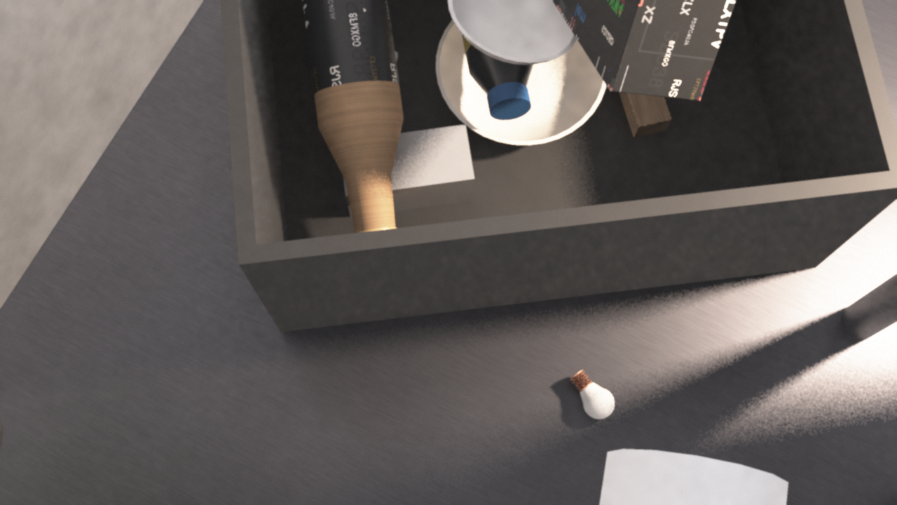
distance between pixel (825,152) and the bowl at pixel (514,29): 0.23 metres
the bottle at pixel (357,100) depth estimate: 0.72 metres
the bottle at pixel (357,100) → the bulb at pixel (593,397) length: 0.26 metres
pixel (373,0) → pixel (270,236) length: 0.18 metres
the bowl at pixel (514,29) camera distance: 0.74 metres
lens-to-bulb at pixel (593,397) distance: 0.74 metres
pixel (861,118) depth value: 0.66 metres
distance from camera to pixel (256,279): 0.64 metres
